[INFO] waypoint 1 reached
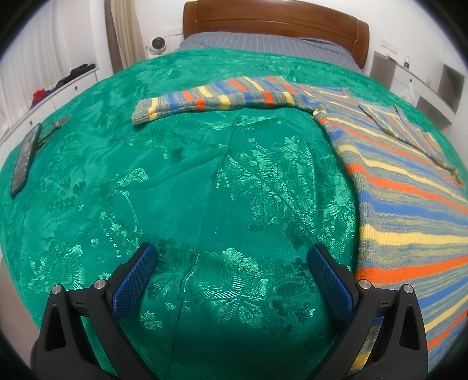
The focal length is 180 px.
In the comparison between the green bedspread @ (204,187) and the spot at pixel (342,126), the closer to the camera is the green bedspread @ (204,187).
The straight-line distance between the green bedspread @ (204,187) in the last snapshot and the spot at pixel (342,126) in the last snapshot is 0.18 meters.
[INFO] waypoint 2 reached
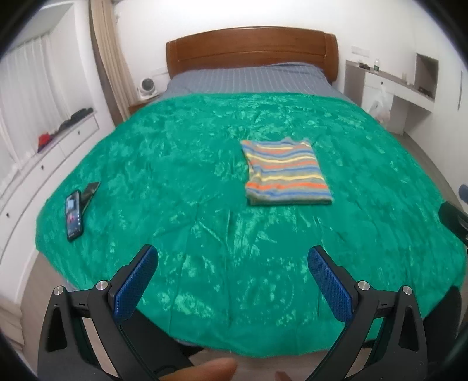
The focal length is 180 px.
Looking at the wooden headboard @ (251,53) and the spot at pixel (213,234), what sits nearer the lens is the spot at pixel (213,234).
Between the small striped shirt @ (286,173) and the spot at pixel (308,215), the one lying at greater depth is the small striped shirt @ (286,173).
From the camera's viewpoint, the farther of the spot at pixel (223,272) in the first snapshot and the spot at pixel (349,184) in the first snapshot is the spot at pixel (349,184) in the first snapshot.
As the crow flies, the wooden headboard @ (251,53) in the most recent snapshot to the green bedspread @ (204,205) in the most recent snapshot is 1.71 meters.
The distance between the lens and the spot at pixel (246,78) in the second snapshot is 1.24 meters.
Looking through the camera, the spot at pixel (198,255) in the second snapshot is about 0.29 meters away.
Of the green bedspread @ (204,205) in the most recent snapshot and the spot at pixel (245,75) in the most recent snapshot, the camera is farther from the spot at pixel (245,75) in the most recent snapshot.
